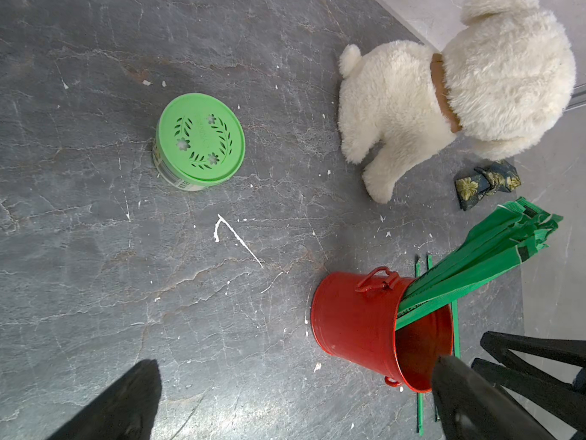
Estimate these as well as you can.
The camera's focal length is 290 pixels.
Measured in the wrist cam image, the green-lidded jar's vertical distance from the end effector's aim line is 4.0 centimetres up.
Lining the jaws up with the white plush dog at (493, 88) requires a translation of 18.5 centimetres to the right and 6.6 centimetres up.
The lateral move that lines the hand up with the green-lidded jar is 7.5 centimetres to the left.
